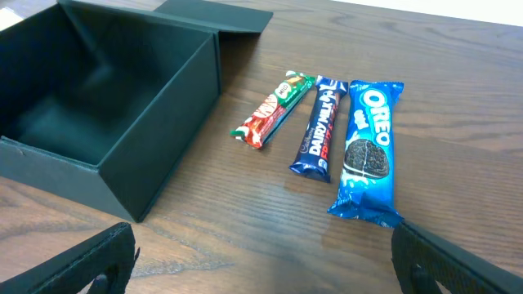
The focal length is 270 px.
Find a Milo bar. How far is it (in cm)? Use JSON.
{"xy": [255, 131], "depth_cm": 25.9}
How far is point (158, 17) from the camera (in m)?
0.275
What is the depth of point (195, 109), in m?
0.260
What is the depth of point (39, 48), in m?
0.288
